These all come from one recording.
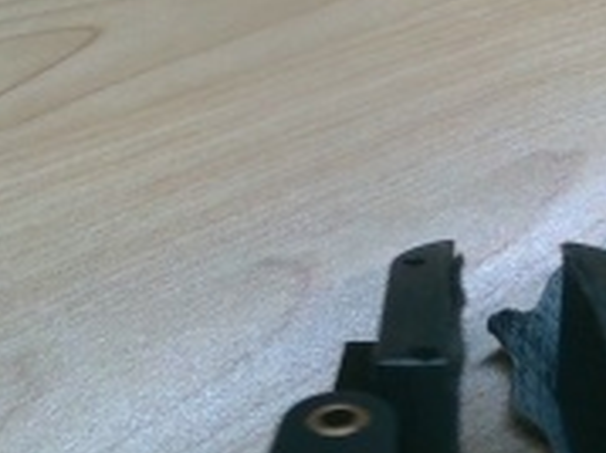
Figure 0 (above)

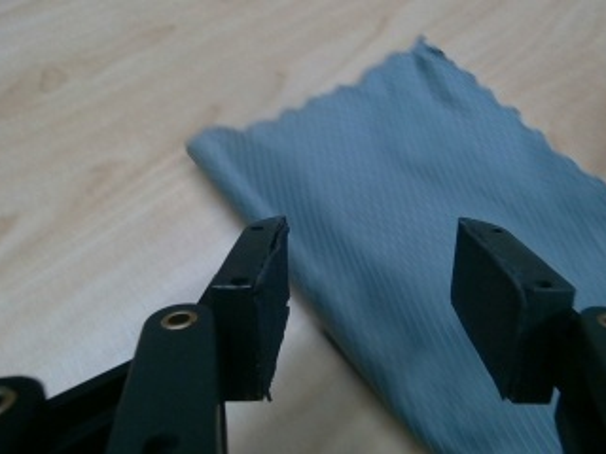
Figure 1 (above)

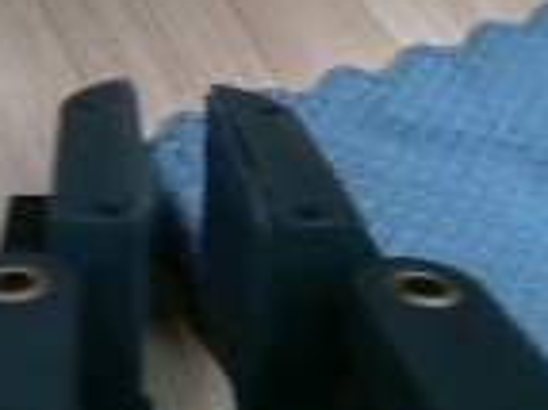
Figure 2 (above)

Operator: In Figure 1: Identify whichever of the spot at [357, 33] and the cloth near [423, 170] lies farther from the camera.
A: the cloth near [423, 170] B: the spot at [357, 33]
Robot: B: the spot at [357, 33]
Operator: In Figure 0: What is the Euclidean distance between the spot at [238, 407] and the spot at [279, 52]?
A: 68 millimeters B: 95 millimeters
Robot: A: 68 millimeters
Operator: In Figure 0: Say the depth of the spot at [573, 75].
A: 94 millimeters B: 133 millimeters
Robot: B: 133 millimeters
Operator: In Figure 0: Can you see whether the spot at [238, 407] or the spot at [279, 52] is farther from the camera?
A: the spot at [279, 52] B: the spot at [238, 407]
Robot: A: the spot at [279, 52]
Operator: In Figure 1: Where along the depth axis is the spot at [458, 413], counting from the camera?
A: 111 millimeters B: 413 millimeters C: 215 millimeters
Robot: A: 111 millimeters
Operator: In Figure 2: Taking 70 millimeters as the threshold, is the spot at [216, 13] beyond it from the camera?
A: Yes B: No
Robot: A: Yes
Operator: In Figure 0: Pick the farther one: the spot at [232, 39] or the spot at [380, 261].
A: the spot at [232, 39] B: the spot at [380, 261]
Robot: A: the spot at [232, 39]
